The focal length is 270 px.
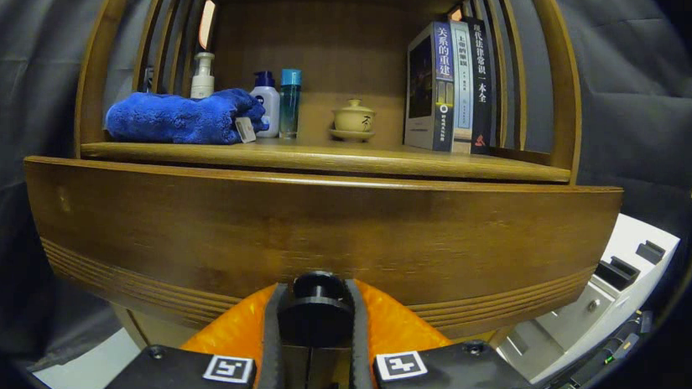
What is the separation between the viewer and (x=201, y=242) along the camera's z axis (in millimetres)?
161

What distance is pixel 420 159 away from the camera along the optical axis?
234mm

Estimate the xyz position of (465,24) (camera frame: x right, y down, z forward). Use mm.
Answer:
(226, -335, 364)

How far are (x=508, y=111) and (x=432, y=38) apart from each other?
0.632 ft

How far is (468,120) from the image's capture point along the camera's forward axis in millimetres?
409

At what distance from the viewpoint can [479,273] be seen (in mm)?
180

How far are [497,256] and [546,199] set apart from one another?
0.202ft

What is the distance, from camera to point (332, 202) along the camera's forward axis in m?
0.159

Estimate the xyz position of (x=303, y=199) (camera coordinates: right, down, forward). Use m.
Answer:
(-0.025, 0.004, 0.158)

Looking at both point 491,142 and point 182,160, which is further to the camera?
point 491,142

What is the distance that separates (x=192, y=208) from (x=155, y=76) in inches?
13.77

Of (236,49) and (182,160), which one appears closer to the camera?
(182,160)

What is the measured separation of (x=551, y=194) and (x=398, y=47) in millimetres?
552

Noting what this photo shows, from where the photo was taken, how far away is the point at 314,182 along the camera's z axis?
0.156m

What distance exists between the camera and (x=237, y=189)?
15.5 centimetres

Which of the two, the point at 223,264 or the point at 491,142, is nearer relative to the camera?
the point at 223,264

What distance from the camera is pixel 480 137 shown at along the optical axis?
16.50 inches
